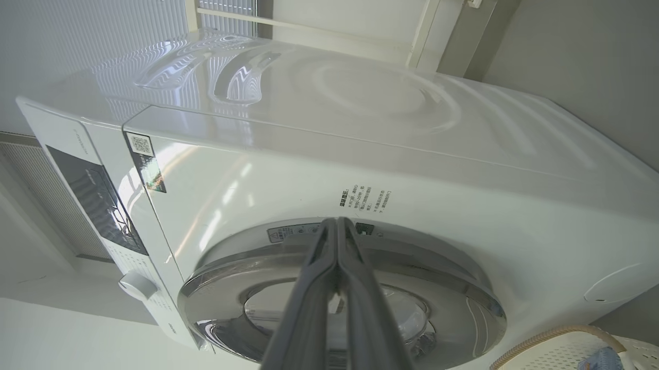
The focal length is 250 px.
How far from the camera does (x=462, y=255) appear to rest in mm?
222

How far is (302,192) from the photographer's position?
205 millimetres

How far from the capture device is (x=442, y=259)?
208 mm

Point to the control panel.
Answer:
(98, 200)

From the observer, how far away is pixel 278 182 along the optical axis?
20.2cm

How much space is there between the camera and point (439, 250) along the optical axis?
21.5cm

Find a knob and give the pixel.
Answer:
(136, 284)
